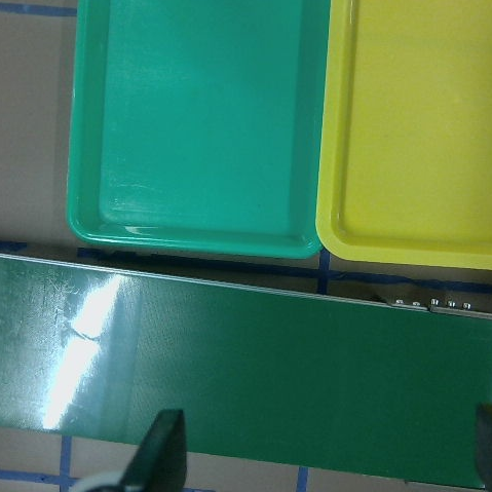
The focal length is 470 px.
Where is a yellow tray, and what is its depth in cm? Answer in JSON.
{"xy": [464, 106], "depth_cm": 47.5}
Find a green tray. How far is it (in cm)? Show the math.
Pixel: (199, 91)
Edges: (72, 119), (321, 128)
Span in the image = sqrt((321 - 72)**2 + (128 - 119)**2) = 249 px
Physical span ~ 23.8 cm
Depth = focal length * physical span / span in the image = 470 * 23.8 / 249 = 44.9 cm
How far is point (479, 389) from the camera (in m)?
0.416
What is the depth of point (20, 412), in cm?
41.7
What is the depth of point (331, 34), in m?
0.448
